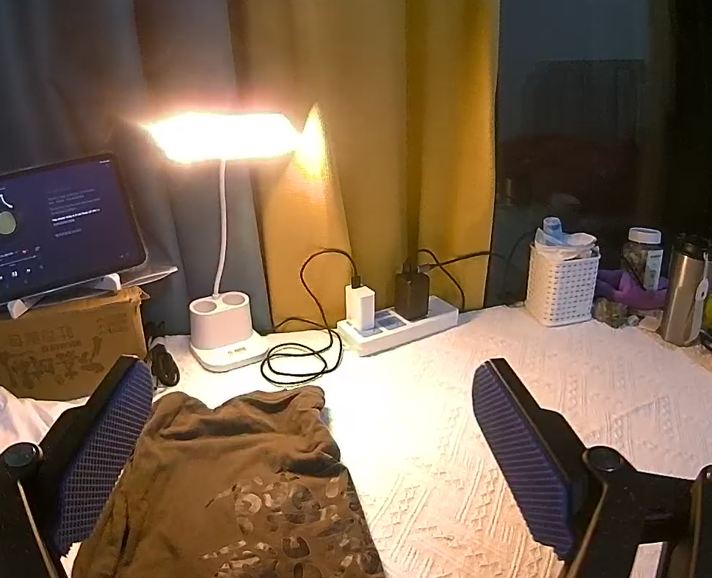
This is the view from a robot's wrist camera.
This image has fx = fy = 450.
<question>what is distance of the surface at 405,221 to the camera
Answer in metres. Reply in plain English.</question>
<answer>Maybe 0.655 metres.</answer>
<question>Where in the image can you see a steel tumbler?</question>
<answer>688,290</answer>
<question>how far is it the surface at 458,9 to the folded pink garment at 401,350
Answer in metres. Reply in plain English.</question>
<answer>This image doesn't seem to have a folded pink garment in it.</answer>
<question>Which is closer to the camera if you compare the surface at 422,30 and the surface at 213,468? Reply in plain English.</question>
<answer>Going with the surface at 213,468.</answer>
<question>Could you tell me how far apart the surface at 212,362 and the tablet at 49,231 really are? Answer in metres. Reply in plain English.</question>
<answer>Just about 0.279 metres.</answer>
